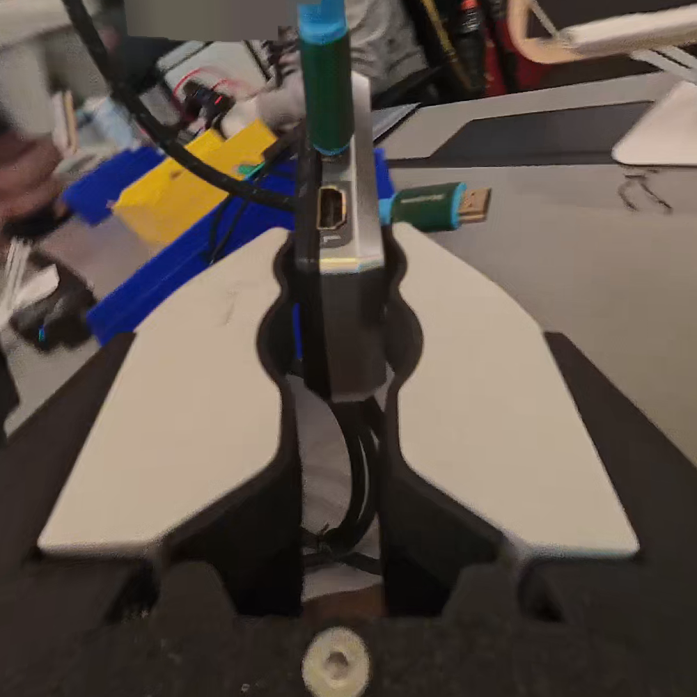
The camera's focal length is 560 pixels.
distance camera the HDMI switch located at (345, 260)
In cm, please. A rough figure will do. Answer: 11 centimetres
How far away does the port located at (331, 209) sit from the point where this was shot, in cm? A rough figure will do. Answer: 12 centimetres
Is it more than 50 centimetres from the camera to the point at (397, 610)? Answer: No
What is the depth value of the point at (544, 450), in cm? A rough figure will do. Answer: 8 centimetres
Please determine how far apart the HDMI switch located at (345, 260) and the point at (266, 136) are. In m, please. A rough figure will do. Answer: 1.02 metres
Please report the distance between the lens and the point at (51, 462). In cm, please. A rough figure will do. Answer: 7 centimetres
